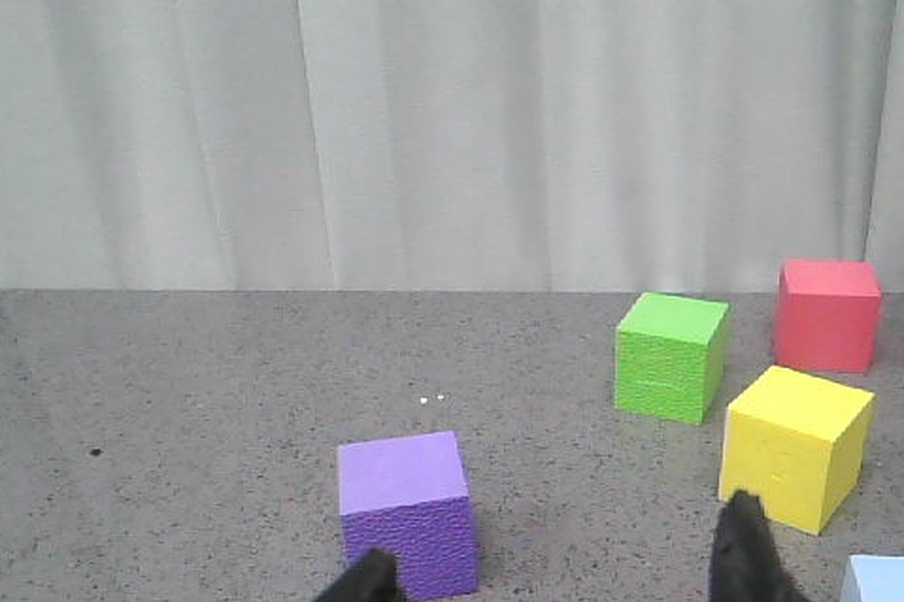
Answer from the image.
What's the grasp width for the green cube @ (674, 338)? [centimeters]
7.3

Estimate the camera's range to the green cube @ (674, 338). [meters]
0.577

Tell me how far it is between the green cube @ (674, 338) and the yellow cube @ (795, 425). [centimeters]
11.9

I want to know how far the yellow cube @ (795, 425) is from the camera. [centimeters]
48.4

